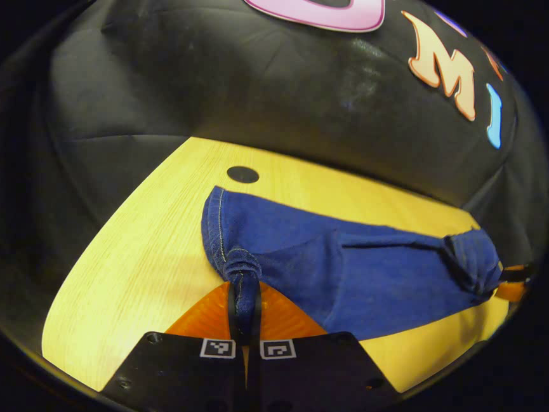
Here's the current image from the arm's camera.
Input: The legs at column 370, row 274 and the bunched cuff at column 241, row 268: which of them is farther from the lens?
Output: the legs
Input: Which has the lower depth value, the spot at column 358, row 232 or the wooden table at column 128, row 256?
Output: the wooden table at column 128, row 256
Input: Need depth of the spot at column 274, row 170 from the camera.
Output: 13.4 in
